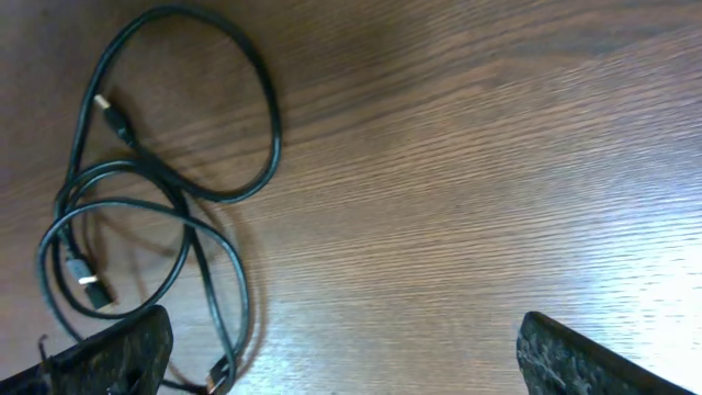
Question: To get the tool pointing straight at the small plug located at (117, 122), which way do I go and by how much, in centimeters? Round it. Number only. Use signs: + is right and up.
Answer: [-16, +2]

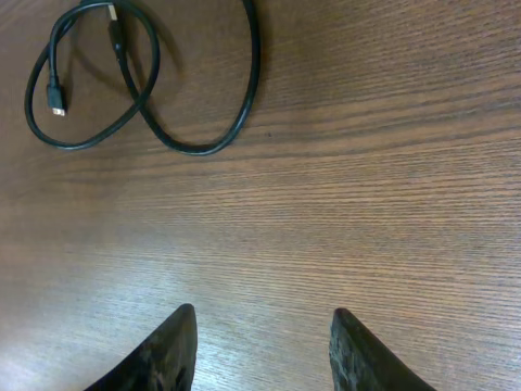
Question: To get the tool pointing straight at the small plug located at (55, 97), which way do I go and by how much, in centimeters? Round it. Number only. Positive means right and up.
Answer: [-19, +2]

